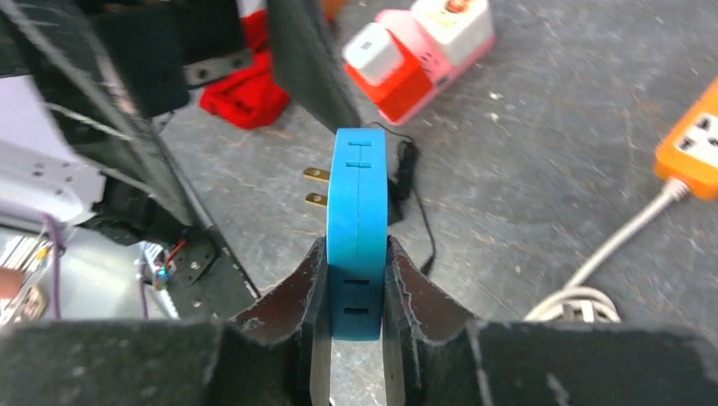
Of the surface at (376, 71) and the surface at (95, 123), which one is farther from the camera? the surface at (376, 71)
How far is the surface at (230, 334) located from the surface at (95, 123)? ~17cm
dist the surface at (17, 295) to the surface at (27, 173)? ~57cm
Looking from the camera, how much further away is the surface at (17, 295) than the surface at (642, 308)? ~52cm
